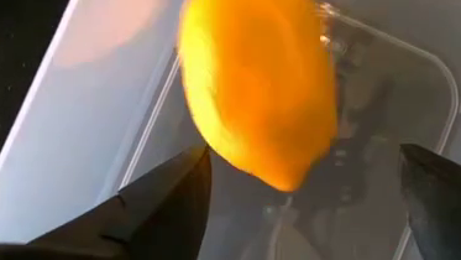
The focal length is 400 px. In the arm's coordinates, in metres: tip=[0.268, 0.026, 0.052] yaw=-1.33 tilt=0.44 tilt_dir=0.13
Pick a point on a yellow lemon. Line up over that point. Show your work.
Yellow lemon: pixel (252, 79)
Spot straight below the gripper: (303, 160)
Gap right in the image ≈ -0.016 m
Gap up in the image ≈ 0.023 m
Image right, in the arm's axes = (cos(yaw), sin(yaw)) = (cos(-1.33), sin(-1.33)) = (0.238, -0.971)
Image up, in the arm's axes = (-sin(yaw), cos(yaw)) = (0.971, 0.238)
Move = gap right * image right + gap up * image up = -0.016 * (0.238, -0.971) + 0.023 * (0.971, 0.238) = (0.019, 0.021) m
Target = tip + move = (0.268, 0.026) + (0.019, 0.021) = (0.287, 0.047) m
Distance to move = sqrt(0.019^2 + 0.021^2) = 0.028 m
Lined up before the move (within 0.02 m)? 0.028 >= 0.02, so no
